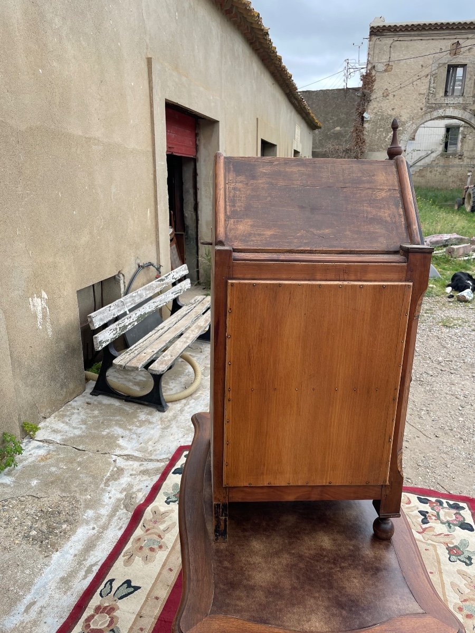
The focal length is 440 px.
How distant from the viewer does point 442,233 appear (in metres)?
11.9

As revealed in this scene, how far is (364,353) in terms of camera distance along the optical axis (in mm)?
1516

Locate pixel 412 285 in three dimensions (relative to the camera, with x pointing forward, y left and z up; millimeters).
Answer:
(1495, -597, 107)

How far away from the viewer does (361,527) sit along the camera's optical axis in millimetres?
1845

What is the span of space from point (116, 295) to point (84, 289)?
0.37 metres

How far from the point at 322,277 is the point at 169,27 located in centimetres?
471

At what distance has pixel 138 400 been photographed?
146 inches

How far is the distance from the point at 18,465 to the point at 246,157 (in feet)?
7.96

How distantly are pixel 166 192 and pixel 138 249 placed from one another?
915 mm

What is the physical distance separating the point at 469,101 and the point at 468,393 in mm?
19757

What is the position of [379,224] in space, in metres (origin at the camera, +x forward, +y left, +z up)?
(1.59, -0.51, 0.33)

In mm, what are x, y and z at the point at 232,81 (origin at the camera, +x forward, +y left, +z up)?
(7176, 82, 3839)

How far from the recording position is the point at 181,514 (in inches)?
75.4

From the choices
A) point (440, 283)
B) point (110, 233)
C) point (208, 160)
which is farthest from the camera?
point (440, 283)

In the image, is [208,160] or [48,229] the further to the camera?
[208,160]

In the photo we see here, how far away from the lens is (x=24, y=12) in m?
2.84

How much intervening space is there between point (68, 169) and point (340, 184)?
2.51 metres

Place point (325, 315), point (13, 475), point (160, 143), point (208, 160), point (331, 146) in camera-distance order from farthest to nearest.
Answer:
point (331, 146) > point (208, 160) > point (160, 143) > point (13, 475) > point (325, 315)

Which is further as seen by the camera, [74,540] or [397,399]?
[74,540]

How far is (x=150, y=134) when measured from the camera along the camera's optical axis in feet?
15.4

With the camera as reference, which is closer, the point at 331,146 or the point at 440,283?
the point at 440,283

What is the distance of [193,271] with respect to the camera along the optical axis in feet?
24.4

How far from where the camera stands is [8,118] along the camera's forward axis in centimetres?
277
